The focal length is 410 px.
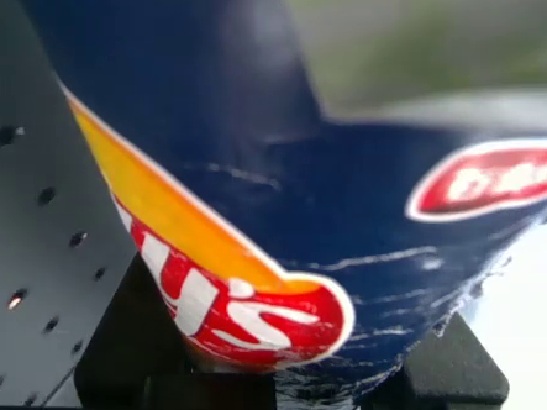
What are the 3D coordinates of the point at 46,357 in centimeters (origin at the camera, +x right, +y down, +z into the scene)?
(-8.6, 5.8, 14.5)

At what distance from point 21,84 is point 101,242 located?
2.79 inches

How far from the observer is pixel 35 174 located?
0.349 feet

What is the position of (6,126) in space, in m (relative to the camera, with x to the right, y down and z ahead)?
(-0.065, -0.019, 0.093)

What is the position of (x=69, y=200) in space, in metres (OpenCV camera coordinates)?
(-0.065, -0.001, 0.123)

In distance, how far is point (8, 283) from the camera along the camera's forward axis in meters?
0.11

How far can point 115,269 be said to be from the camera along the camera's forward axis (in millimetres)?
163

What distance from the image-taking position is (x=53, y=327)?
5.61 inches

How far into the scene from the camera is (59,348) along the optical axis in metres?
0.15

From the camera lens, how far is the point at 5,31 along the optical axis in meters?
0.08

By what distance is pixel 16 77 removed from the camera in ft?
0.29

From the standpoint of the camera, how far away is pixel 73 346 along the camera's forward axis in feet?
0.52

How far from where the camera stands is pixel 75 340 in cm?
15.9
